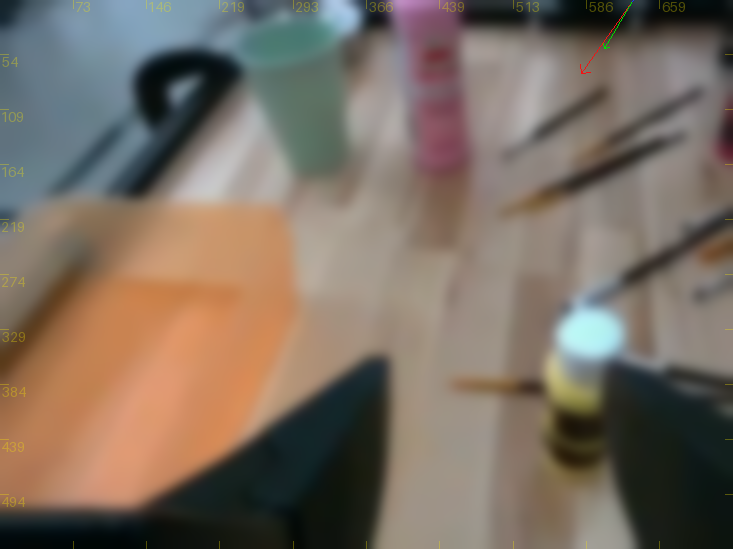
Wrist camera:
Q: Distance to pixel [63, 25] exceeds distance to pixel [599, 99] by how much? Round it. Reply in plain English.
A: My estimate is 111 inches.
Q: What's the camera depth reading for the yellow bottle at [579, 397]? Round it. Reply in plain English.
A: Maybe 10 inches.
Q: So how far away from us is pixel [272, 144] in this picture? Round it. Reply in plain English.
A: It's roughly 23 inches from the lens.
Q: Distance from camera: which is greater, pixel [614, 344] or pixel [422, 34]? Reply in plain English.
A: Pixel [422, 34], I'd say.
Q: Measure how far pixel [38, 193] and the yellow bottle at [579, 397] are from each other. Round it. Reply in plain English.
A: That's roughly 93 inches.
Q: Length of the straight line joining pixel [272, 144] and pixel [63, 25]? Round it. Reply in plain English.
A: About 132 inches, straight-line.
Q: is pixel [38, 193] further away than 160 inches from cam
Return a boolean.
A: False
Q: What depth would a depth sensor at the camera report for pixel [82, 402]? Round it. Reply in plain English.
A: Close to 16 inches.
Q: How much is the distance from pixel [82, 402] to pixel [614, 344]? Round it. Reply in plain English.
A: Roughly 13 inches in a straight line.
